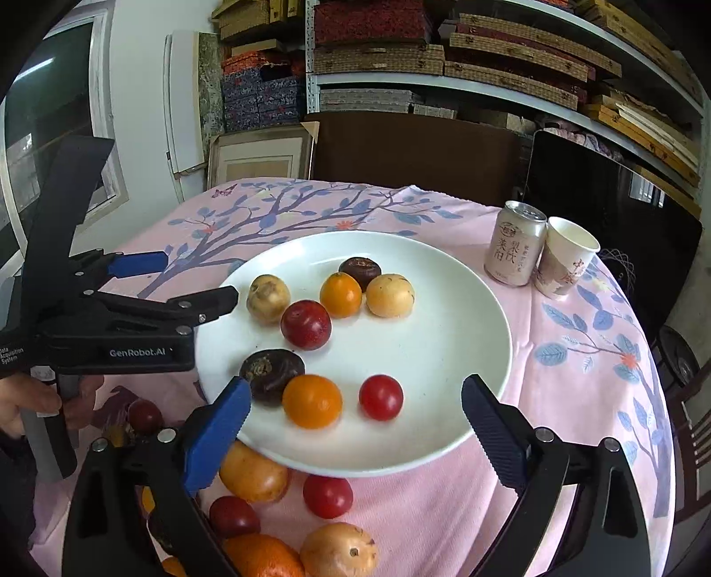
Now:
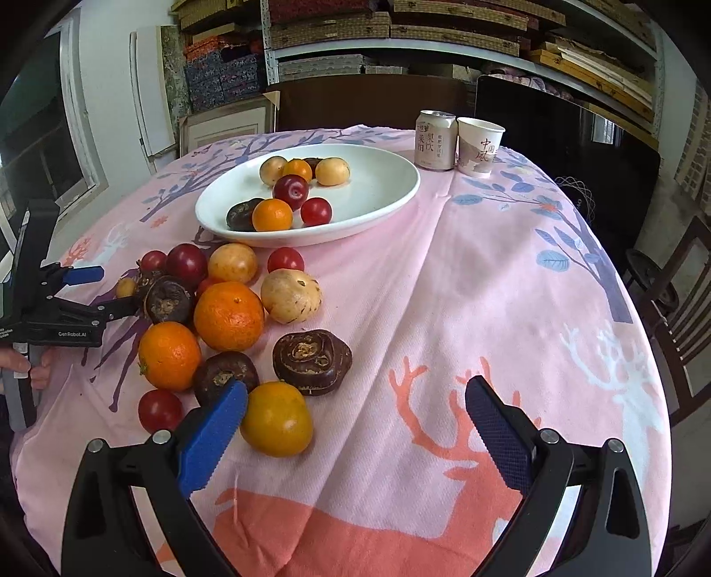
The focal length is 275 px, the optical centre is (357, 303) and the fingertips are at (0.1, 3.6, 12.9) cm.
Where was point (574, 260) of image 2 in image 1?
[642, 447]
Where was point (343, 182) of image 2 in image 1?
[403, 313]
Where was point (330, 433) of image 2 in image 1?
out of view
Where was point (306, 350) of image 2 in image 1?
out of view
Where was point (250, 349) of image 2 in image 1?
out of view
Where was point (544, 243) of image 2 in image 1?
[622, 433]
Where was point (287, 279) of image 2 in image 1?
[338, 553]
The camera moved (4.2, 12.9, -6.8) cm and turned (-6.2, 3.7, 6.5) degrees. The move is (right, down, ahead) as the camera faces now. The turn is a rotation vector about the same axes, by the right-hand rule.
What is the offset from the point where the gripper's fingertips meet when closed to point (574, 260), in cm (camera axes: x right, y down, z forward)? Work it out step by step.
Same point in image 1: (642, 447)
Lens distortion: too large to triangulate
Depth ~ 20.8 cm
Right of the camera ~ 21.8 cm
Down from the camera ~ -4.3 cm
From the fingertips = (right, down, depth) - fingertips = (21.8, -4.3, 20.8) - (0.1, 3.6, 12.9) = (21.7, -7.9, 7.9) cm
Between the fingers? no
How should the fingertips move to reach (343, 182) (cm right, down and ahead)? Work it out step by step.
Same point in image 1: (403, 313)
Lens distortion: too large to triangulate
Depth ~ 31.6 cm
Right of the camera ~ -1.7 cm
Down from the camera ~ -14.9 cm
From the fingertips = (right, down, depth) - fingertips = (-1.7, -14.9, 31.6) - (0.1, 3.6, 12.9) = (-1.8, -18.5, 18.7) cm
Between the fingers? no
